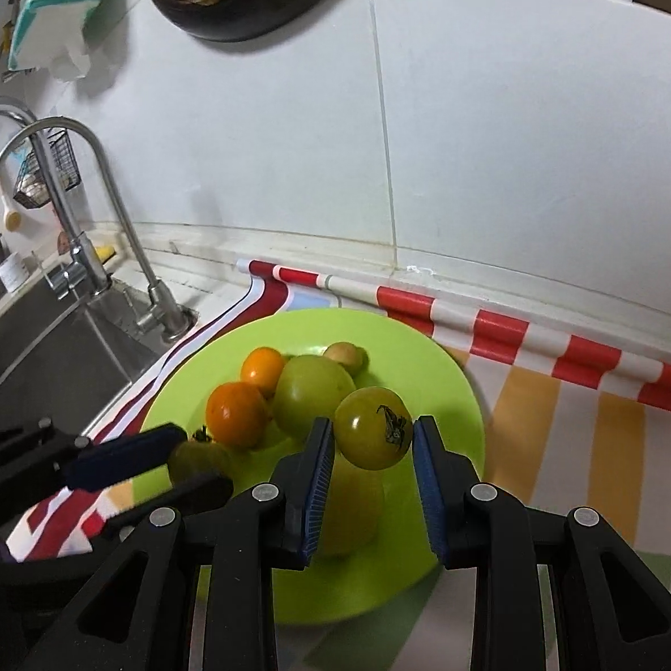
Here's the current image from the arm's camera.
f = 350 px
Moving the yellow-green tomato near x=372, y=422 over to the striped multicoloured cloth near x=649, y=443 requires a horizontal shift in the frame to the right.
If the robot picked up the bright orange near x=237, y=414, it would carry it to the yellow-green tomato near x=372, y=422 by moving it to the right in the frame.
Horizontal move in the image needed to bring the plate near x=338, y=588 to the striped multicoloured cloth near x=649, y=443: right.
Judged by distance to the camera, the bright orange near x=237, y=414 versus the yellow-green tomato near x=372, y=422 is farther.
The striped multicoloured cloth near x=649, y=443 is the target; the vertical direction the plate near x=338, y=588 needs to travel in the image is up.
